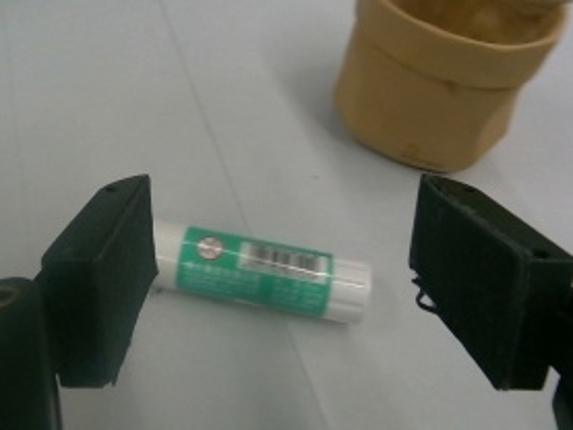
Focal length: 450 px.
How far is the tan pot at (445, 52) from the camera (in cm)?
16.8
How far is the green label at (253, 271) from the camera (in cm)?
16.4
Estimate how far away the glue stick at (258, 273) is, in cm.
16.7
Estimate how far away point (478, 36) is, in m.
0.209
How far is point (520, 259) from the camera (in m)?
0.067
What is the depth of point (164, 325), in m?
0.177
